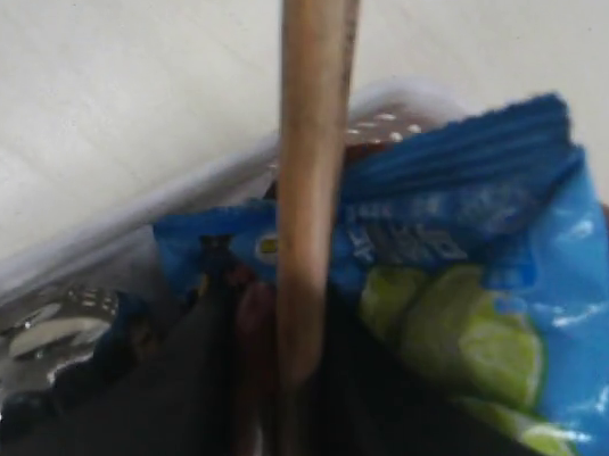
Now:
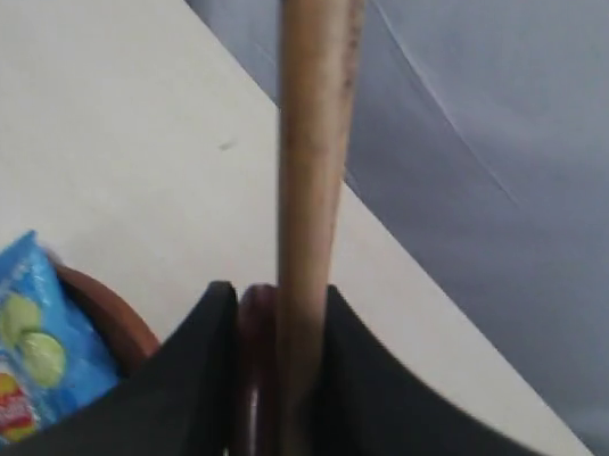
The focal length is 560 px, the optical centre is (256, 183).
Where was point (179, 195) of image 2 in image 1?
[550, 10]
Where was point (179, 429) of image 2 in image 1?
on the gripper
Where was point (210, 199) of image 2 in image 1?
[599, 26]
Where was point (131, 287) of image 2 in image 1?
hidden
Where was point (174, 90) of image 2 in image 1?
out of view
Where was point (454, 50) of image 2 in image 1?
out of view
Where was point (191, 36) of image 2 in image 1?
out of view
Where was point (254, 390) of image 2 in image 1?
moved
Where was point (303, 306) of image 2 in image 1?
on the gripper
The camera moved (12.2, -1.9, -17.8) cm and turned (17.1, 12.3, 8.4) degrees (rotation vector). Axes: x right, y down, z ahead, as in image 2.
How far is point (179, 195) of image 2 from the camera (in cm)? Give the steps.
In image 1: (550, 10)
Lens distortion: small
Without the rotation = (550, 10) rotated by (-17.1, -12.3, -8.4) degrees = (387, 161)
Shift in x = 387 - 179 = 208 px
Pixels from centre = 387 - 256 = 131 px
Depth = (focal length * move right - pixels from centre * move ahead) / shift = (560 * 12.2 - 131 * (-17.8)) / 208 = (6832 - (-2331.8)) / 208 = 9163.8 / 208 = 44.1 cm
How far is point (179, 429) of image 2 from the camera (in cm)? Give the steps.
In image 1: it moves with the camera, so can't triangulate
Estimated depth ≈ 6.4 cm
